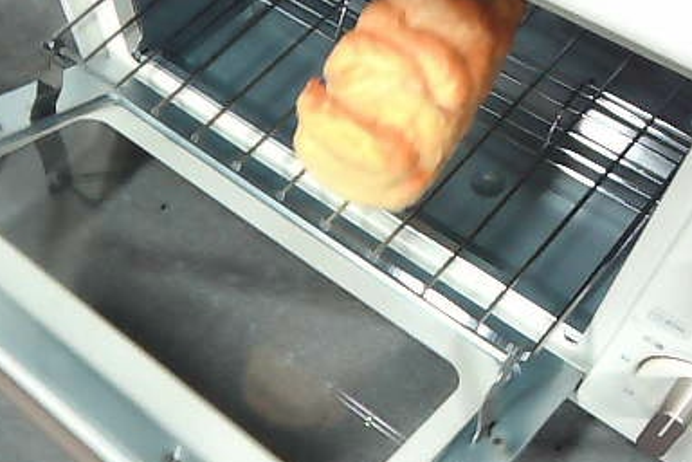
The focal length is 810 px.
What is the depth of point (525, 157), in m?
0.419
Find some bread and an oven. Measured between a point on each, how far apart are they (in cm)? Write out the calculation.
Bread: at (409, 74), depth ~ 30.5 cm
Oven: at (312, 372), depth ~ 38.3 cm
Difference across the image ~ 11.9 cm
Depth difference = 38.3 - 30.5 = 7.8 cm
Distance = sqrt(difference across the image**2 + depth difference**2) = sqrt(11.9**2 + 7.8**2) = 14.2 cm
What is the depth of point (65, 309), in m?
0.303
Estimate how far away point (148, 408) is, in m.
0.281
